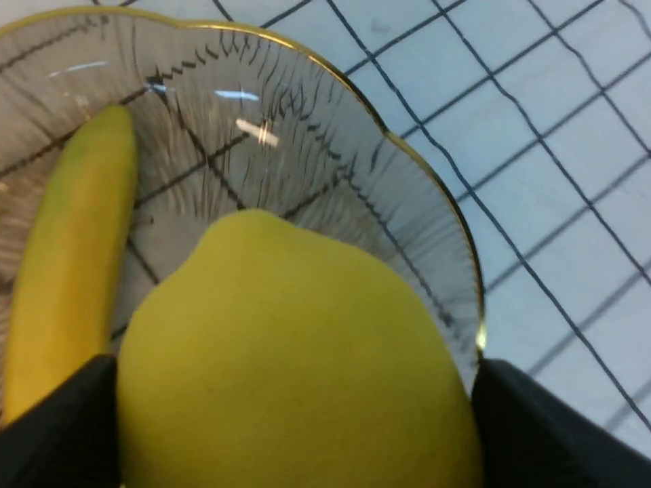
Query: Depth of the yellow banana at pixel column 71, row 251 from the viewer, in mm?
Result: The depth is 196 millimeters.
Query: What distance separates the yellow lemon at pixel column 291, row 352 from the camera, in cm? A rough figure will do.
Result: The camera is 9 centimeters from the yellow lemon at pixel column 291, row 352.
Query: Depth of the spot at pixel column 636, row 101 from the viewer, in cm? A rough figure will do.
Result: Looks like 34 centimeters.
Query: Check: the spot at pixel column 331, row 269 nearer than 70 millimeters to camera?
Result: No.
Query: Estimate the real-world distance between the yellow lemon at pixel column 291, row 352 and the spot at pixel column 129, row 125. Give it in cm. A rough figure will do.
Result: About 17 centimeters, straight-line.
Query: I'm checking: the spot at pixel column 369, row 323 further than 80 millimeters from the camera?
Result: Yes.
